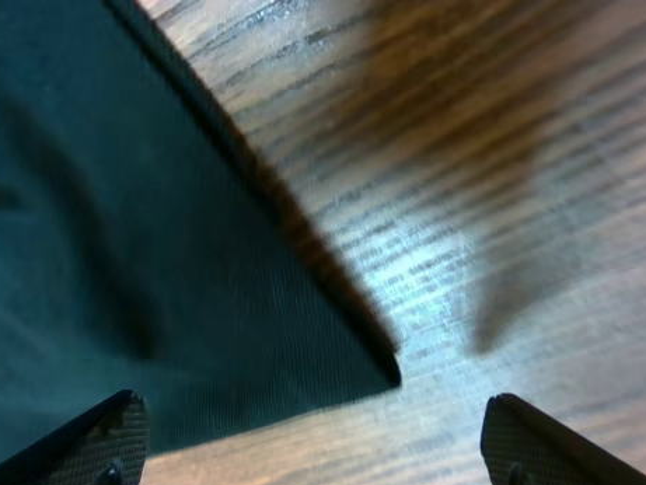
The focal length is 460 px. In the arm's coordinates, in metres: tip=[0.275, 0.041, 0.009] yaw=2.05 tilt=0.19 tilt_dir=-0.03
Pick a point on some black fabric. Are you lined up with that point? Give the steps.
Black fabric: pixel (88, 274)
Going straight down, the gripper lands at: (320, 353)
Gap right in the picture ≈ -0.053 m
Gap up in the picture ≈ 0.019 m
Picture right, in the arm's axes = (cos(yaw), sin(yaw)) = (cos(2.05), sin(2.05)) = (-0.461, 0.887)
Picture up, in the arm's axes = (-sin(yaw), cos(yaw)) = (-0.887, -0.461)
Move = gap right × picture right + gap up × picture up = -0.053 × (-0.461, 0.887) + 0.019 × (-0.887, -0.461) = (0.008, -0.056) m
Goal = tip + move = (0.275, 0.041) + (0.008, -0.056) = (0.283, -0.015) m
Distance to move = √(0.008² + (-0.056)²) = 0.057 m
Lined up (within 0.02 m)? 0.057 ≥ 0.02, so no
